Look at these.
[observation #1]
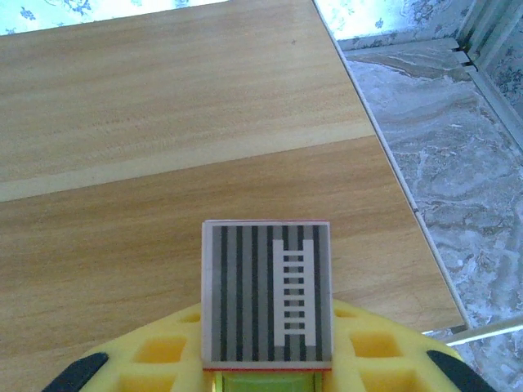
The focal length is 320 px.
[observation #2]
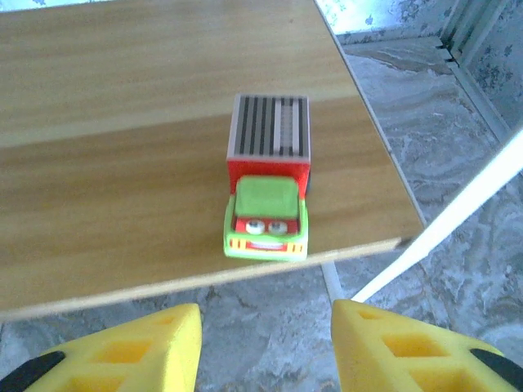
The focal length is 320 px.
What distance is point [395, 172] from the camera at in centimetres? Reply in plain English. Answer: The distance between the lens and point [395, 172] is 13.8cm.
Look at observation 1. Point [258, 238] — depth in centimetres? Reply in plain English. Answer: Point [258, 238] sits 6.6cm from the camera.
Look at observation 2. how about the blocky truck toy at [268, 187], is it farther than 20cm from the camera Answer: No.
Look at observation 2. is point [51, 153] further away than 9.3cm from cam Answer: Yes.
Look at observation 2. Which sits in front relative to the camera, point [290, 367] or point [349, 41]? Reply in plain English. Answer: Looking at point [290, 367] and point [349, 41], the camera sits closer to point [290, 367].
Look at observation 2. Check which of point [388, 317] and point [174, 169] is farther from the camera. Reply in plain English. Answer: Of point [388, 317] and point [174, 169], the one sitting further away is point [174, 169].
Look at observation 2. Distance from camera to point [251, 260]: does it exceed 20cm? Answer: No.
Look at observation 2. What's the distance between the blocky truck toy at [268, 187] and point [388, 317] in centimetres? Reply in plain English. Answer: In the real scene, the blocky truck toy at [268, 187] and point [388, 317] are separated by 4.9cm, point to point.
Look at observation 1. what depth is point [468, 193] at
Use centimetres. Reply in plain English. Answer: Seen from the camera, point [468, 193] lies at a depth of 30.2cm.
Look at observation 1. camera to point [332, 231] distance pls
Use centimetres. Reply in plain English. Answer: The picture puts point [332, 231] at a depth of 11.6cm.
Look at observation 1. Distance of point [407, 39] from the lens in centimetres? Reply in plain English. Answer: Looking through the camera, point [407, 39] is about 43.7cm away.
